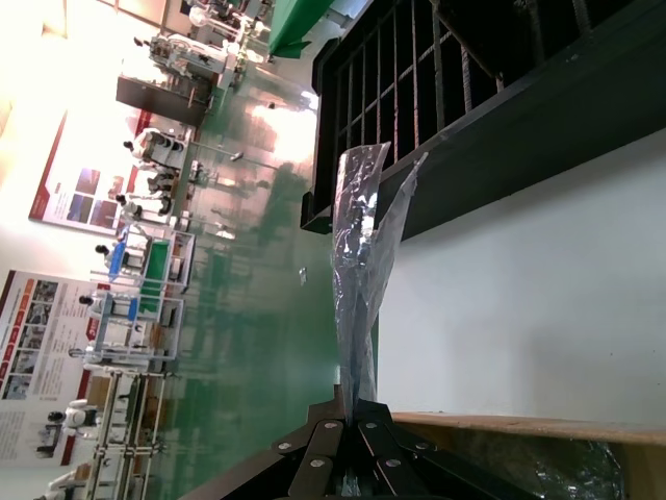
Input: Range to the box at (541,463), in m? Round it. Just the number.
Output: 0.4
Input: How much distance separates the camera from the surface at (222,96), in m? Round it. Just the number.
Output: 6.6
Input: How far is the surface at (37,345) from me, looking through this camera, in m? Round it. Just the number.
Output: 6.1
Input: what's the real distance the surface at (138,210) to the box at (541,463)
Measure in m. Round it. Just the number.
Output: 6.7
